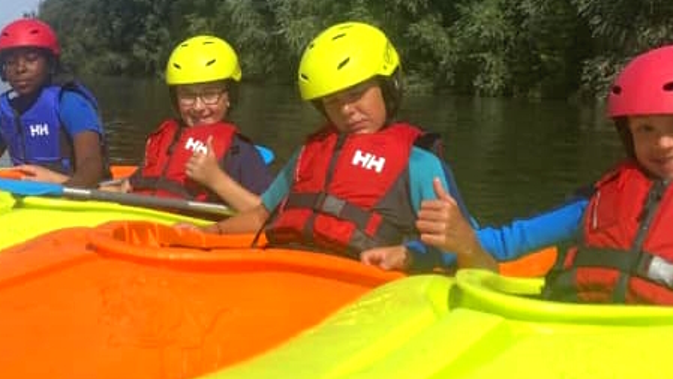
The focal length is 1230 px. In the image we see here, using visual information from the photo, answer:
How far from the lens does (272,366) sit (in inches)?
135

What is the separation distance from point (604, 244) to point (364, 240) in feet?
3.60

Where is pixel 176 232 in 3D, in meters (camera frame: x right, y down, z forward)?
(-0.69, 0.19, 5.25)

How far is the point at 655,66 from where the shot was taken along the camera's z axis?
404 centimetres

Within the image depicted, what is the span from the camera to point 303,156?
17.0 ft

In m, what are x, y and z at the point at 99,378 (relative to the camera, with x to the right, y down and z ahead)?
(-0.79, 0.63, 4.07)

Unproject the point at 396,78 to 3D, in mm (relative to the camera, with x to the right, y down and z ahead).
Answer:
(248, -462, 5158)

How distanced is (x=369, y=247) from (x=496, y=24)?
26.0 metres

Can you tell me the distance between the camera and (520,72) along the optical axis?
30.8 m

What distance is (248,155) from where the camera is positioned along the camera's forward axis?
253 inches

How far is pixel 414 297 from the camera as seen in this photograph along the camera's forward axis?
151 inches

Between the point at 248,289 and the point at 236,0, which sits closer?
the point at 248,289

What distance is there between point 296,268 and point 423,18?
1088 inches

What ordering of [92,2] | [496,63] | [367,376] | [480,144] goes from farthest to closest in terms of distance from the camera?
1. [92,2]
2. [496,63]
3. [480,144]
4. [367,376]

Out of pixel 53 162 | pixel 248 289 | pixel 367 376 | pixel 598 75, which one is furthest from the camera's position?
pixel 598 75

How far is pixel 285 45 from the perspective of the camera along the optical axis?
112 feet

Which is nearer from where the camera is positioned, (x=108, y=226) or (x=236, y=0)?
(x=108, y=226)

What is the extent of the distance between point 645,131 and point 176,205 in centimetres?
291

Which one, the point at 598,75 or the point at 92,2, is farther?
the point at 92,2

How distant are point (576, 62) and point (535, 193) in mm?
18984

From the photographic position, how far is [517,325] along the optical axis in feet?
11.7

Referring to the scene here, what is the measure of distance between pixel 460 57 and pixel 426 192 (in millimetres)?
26824

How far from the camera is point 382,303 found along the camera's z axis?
12.7 feet
